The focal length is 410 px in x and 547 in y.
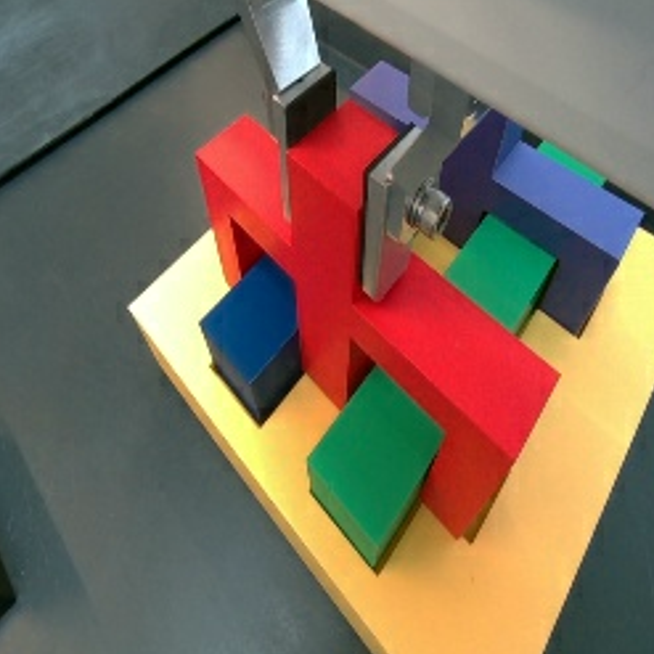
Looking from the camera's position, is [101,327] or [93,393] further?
[101,327]

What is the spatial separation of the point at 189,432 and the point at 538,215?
0.216 meters

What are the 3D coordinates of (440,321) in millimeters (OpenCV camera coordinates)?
(39, -1, 143)

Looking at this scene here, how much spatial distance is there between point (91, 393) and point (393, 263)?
23.0 cm

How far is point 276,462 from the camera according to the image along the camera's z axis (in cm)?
19.2

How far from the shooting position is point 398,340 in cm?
14.0

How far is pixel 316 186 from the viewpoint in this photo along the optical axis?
0.419 ft

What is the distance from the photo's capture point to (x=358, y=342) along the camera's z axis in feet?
0.510

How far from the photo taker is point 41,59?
37.2 cm

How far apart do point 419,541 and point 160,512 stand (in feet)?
0.491

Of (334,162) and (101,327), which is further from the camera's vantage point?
(101,327)

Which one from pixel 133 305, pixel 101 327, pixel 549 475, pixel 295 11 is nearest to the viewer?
pixel 295 11

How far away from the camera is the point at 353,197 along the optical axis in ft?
0.400

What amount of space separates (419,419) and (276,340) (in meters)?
0.067

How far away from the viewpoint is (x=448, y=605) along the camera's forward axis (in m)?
0.164

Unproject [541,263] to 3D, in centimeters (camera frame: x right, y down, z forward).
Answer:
(10.4, -2.3, 20.0)

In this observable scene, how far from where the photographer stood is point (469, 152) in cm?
20.7

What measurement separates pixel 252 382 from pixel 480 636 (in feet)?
0.385

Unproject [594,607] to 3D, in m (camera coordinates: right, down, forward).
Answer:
(0.135, 0.107, 0.210)

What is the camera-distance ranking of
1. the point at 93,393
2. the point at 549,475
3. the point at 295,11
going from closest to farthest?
the point at 295,11
the point at 549,475
the point at 93,393

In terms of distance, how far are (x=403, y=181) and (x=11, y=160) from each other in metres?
0.403

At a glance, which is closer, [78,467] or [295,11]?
[295,11]

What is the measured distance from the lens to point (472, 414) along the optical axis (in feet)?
0.420
